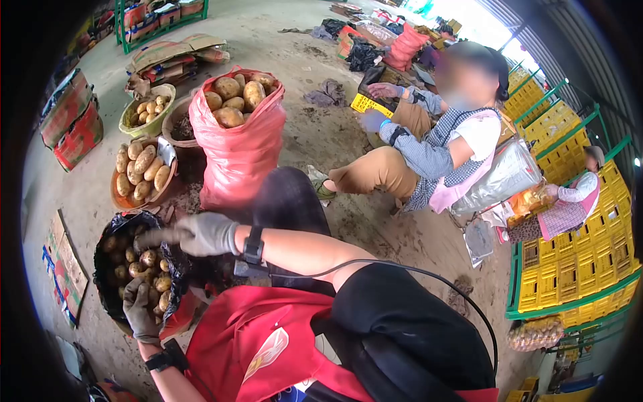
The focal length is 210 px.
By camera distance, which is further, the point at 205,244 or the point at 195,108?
the point at 195,108

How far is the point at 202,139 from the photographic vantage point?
1.546 ft

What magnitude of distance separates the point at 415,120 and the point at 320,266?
913mm

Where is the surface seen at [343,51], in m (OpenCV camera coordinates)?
(0.088, -1.596, 1.584)

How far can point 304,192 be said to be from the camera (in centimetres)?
47.2

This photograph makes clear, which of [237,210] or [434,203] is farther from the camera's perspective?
[434,203]

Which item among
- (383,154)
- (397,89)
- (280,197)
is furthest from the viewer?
(397,89)

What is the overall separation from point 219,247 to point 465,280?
1.42 metres

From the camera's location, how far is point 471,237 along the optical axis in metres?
1.31

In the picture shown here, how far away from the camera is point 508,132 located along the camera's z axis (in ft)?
2.66

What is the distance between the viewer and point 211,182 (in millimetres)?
722

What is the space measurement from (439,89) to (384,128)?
1.057ft

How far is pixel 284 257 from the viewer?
354 mm

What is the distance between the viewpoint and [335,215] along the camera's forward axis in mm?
1001

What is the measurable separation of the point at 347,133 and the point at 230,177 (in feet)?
2.75

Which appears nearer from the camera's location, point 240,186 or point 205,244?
point 205,244

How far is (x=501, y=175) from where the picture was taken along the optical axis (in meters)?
0.98

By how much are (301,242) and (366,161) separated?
36.4 centimetres

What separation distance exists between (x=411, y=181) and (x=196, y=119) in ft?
2.36

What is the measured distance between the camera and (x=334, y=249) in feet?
1.15

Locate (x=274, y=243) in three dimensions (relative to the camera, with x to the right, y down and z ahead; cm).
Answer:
(-10.7, 5.5, 34.9)

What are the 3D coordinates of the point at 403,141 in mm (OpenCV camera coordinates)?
(220, -225, 610)

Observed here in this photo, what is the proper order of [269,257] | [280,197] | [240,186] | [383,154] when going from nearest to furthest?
[269,257] → [280,197] → [383,154] → [240,186]
